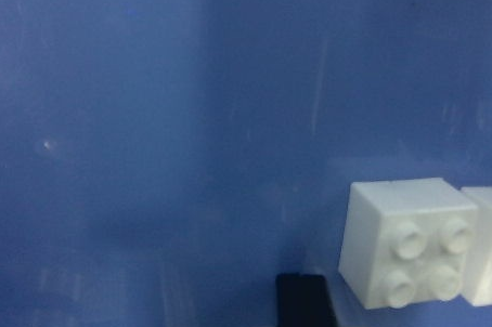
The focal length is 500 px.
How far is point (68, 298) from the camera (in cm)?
14.1
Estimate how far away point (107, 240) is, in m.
0.14
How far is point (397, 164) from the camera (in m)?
0.16
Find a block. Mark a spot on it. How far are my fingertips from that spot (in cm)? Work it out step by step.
Where the fingertips would meet: pixel (299, 306), depth ≈ 16.0 cm
Block: pixel (408, 227), depth ≈ 13.9 cm
Ahead = object depth − fingertip depth = 13.9 − 16.0 = -2.1 cm
Right of the fingertips ≈ 2.8 cm
Down from the fingertips ≈ -2.9 cm
Straight-line distance = √(ahead² + right² + down²) = √((-2.1)² + 2.8² + (-2.9)²) = 4.5 cm
